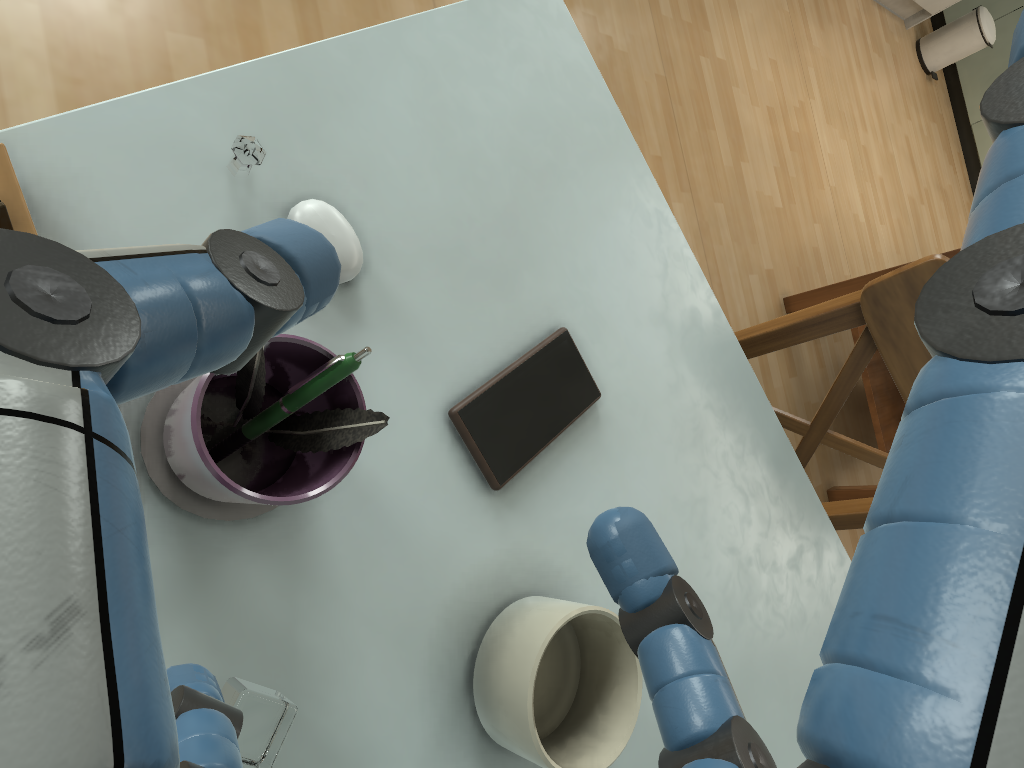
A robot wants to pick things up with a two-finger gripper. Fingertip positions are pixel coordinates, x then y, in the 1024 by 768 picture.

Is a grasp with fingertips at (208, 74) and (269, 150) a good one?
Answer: No

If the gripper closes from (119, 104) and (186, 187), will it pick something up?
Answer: No

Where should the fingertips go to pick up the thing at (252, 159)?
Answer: [[210, 143], [270, 181]]

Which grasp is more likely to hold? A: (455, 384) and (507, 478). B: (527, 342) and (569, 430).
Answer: B

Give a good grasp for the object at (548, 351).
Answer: [[502, 359], [551, 447]]

